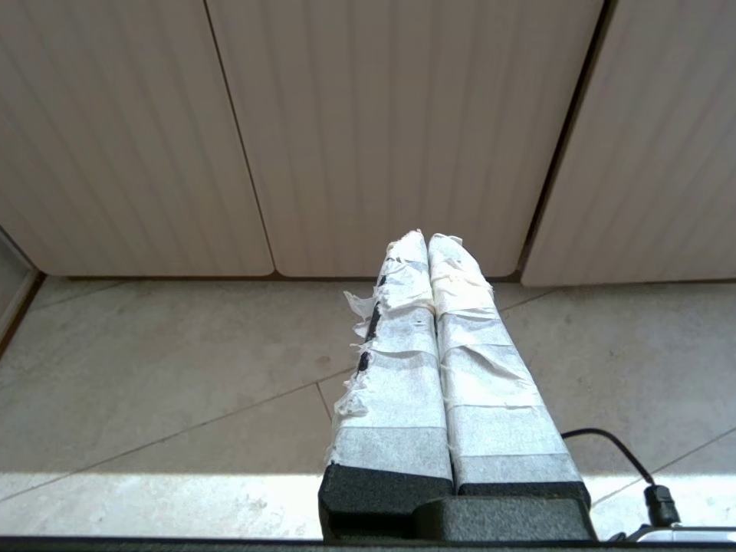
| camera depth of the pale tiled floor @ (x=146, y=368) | 85.3 cm |
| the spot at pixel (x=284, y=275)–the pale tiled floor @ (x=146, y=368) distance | 28.8 cm |
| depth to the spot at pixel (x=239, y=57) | 58.1 cm |
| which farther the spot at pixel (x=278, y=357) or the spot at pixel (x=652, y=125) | the spot at pixel (x=278, y=357) |
